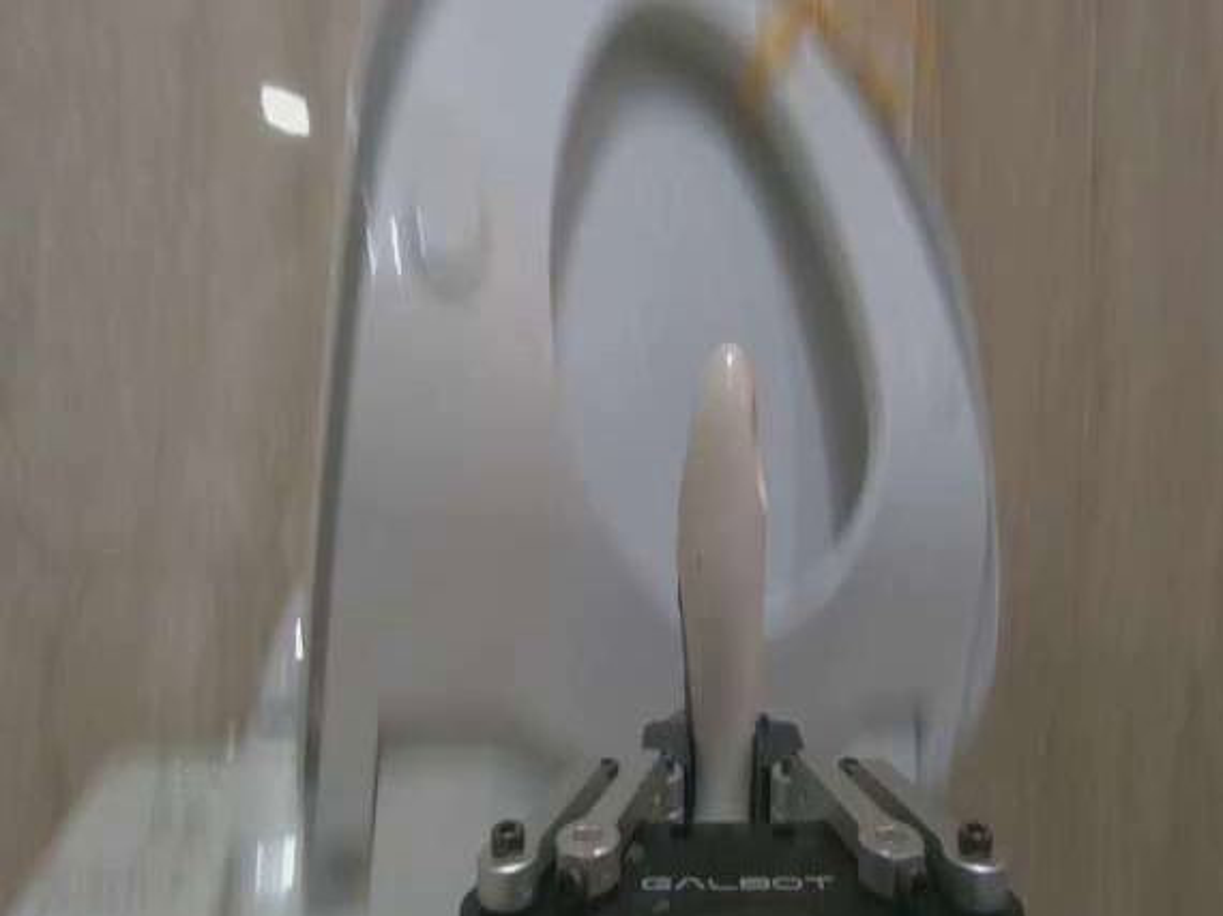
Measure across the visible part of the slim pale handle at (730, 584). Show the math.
True span: about 2.0 cm
Opposite edges: (678, 584), (764, 585)
Apparent span = sqrt((764 - 678)^2 + (585 - 584)^2) = 86 px
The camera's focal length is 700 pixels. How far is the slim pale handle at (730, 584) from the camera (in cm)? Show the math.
Depth = focal length * true span / apparent span = 700 * 2.0 / 86 = 16.3 cm
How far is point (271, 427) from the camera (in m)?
0.521
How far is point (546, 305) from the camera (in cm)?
31.4
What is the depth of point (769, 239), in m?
0.469
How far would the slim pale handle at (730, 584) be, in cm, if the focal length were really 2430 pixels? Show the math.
Depth = focal length * true span / apparent span = 2430 * 2.0 / 86 = 56.5 cm
